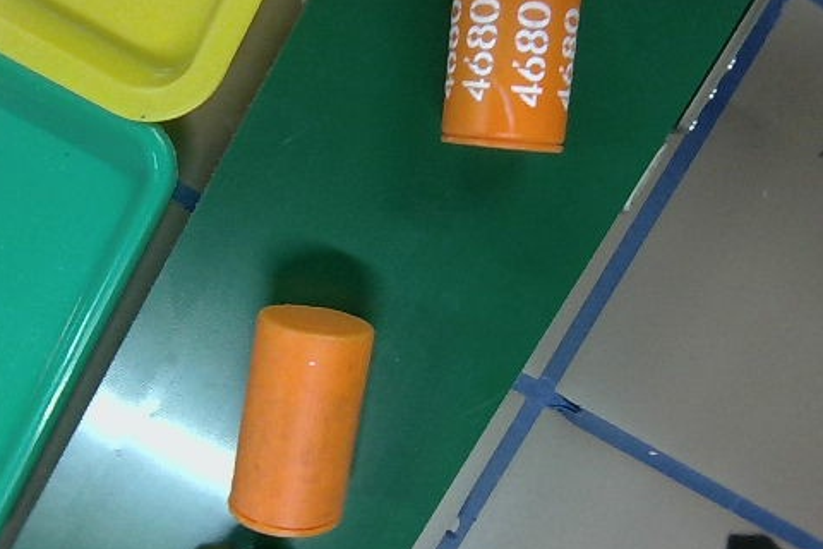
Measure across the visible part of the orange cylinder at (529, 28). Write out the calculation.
Physical size ≈ 4.3 cm
Edge pixels: (451, 20), (574, 34)
Size in pixels = √((574 - 451)² + (34 - 20)²) = 124 px
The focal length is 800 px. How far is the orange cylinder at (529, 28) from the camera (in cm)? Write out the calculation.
Distance = focal length · physical size / size in pixels = 800 · 4.3 / 124 = 27.7 cm
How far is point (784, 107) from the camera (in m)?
0.39
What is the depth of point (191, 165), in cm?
38.1
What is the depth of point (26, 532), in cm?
33.9
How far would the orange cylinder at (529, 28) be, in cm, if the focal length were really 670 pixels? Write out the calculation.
Distance = focal length · physical size / size in pixels = 670 · 4.3 / 124 = 23.2 cm
